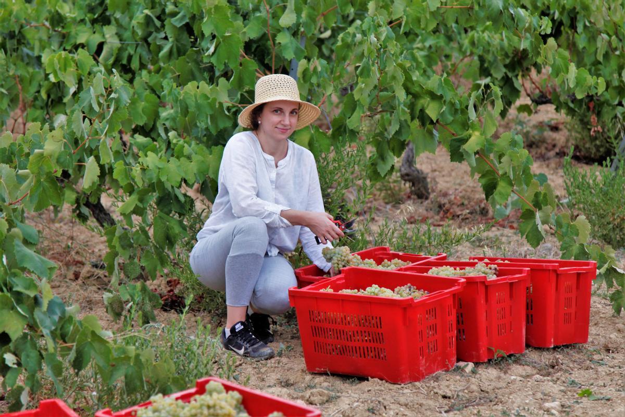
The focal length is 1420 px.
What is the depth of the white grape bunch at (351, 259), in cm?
624.3
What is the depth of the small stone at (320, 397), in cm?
506.3
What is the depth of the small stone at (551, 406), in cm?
493.4
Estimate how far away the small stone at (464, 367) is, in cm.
567.9
